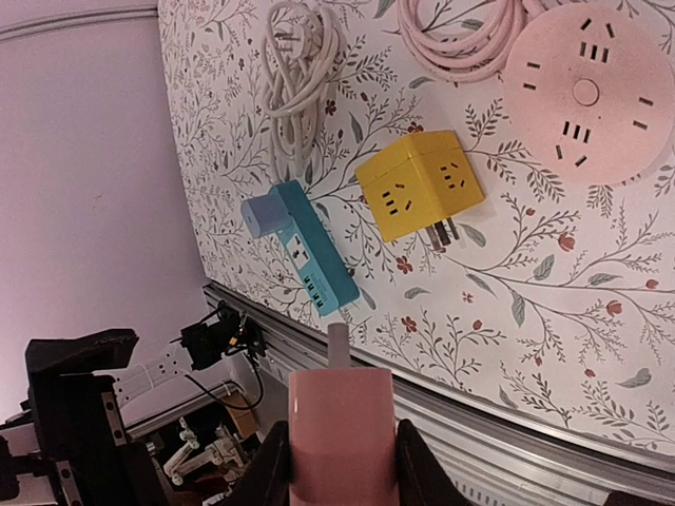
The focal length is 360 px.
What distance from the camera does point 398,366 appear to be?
1.252ft

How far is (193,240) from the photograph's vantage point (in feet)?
2.804

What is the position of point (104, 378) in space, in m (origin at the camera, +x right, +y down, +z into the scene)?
(-0.159, 0.087, 0.198)

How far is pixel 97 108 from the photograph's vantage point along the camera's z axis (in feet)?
2.154

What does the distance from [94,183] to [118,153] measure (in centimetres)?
9.1

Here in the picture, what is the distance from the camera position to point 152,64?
721mm

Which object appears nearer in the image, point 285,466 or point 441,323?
point 285,466

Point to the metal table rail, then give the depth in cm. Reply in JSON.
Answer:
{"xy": [504, 423], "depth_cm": 29.2}

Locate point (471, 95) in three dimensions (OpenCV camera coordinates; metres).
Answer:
(0.093, -0.109, 0.226)

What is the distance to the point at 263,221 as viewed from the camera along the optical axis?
0.373 m

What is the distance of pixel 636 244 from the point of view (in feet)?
0.550

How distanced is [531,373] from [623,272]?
11.6 cm

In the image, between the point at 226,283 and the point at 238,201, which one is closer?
the point at 238,201

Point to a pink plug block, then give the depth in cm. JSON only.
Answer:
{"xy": [340, 420], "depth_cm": 7.9}

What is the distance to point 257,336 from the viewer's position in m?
0.662

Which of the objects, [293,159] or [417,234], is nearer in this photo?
[417,234]

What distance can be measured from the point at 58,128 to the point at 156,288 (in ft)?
1.494

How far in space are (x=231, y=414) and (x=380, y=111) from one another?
945 mm

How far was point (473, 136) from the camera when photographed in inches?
9.32
